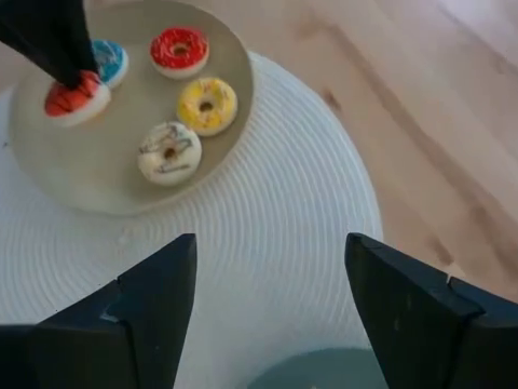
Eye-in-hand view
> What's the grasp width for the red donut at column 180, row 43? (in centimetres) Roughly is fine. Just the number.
5
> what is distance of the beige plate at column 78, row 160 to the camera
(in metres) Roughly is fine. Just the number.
0.28
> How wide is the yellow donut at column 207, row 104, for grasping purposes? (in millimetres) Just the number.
46
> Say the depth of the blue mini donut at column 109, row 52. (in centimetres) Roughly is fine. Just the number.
29
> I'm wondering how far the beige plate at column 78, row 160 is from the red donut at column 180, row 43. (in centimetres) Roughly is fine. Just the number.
13
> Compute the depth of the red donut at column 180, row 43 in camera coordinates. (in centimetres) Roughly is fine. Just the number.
30
